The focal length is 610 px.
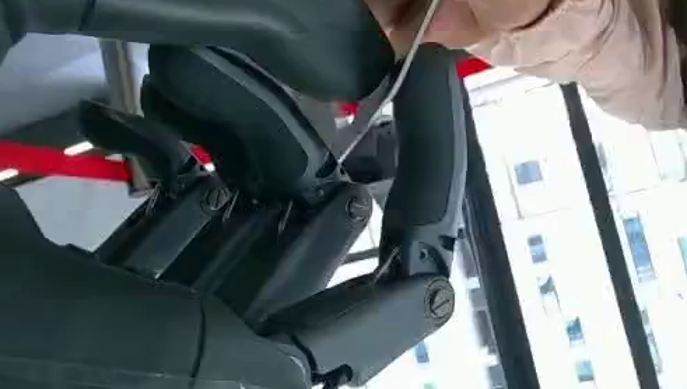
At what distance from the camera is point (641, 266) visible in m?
3.02

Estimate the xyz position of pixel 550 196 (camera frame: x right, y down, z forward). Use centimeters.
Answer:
(111.7, 1.1, 318.9)

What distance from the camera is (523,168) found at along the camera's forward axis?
127.95 inches

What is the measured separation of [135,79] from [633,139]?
260.5cm

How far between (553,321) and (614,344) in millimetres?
325

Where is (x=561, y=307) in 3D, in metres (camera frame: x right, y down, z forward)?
(1.159, 0.596, 3.154)

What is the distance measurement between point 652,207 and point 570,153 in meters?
0.50

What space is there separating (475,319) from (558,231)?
67.6cm

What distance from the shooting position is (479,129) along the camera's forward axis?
3.35 metres

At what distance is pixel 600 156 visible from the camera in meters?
3.10

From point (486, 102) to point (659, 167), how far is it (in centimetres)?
97.1

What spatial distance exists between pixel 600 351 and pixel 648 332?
258 mm

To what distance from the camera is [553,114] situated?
10.467 feet

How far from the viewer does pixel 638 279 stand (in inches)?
119.04

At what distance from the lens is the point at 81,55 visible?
2.56m

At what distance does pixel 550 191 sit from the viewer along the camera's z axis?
319.1 cm

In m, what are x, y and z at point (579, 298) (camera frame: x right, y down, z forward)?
(1.245, 0.548, 3.118)

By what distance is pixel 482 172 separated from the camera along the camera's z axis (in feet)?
10.88
